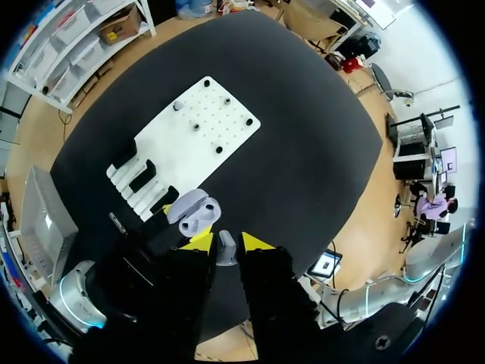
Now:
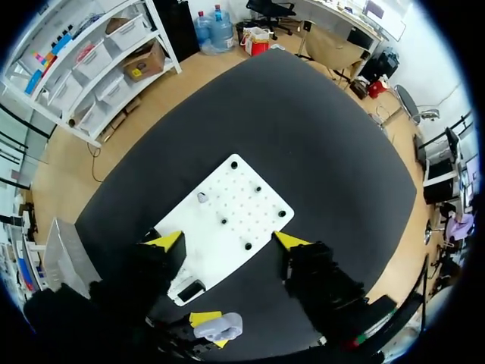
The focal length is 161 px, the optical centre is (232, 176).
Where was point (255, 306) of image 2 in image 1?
[230, 223]
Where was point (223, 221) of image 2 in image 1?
[196, 126]
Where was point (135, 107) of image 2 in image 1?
[107, 69]
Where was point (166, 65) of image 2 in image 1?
[141, 28]
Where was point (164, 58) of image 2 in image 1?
[140, 22]
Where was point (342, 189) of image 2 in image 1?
[305, 114]
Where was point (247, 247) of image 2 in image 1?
[218, 151]
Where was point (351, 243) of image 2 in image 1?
[318, 162]
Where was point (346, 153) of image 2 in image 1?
[308, 88]
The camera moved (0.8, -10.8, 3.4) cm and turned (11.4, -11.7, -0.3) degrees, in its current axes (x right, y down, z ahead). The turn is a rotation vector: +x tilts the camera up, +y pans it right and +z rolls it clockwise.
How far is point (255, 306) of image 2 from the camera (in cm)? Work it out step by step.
Same point in image 1: (230, 223)
Lens distortion: too large to triangulate
Depth ≈ 23.3 cm
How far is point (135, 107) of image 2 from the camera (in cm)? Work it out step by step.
Same point in image 1: (107, 69)
Lens distortion: too large to triangulate
Depth ≈ 128.0 cm
